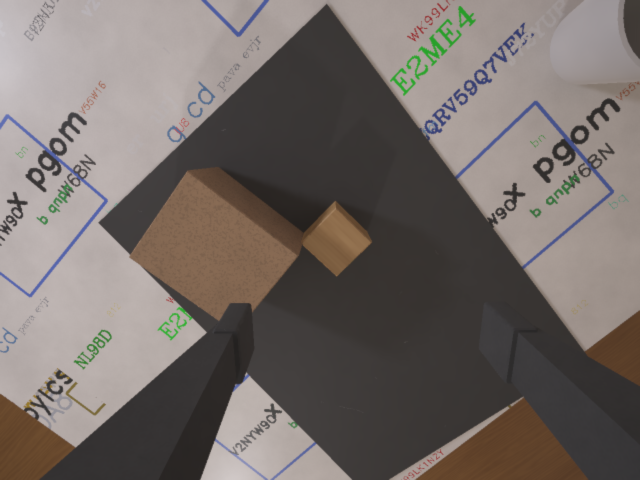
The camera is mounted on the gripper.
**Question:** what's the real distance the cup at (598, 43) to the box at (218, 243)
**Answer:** 277 mm

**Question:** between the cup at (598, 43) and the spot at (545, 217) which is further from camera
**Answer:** The spot at (545, 217)

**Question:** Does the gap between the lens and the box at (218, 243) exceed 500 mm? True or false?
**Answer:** False

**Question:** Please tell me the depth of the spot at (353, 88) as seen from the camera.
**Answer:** 283 mm

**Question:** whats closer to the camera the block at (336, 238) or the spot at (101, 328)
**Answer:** The block at (336, 238)

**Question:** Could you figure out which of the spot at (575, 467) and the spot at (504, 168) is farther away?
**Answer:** The spot at (575, 467)

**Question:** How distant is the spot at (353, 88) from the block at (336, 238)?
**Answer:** 123 mm

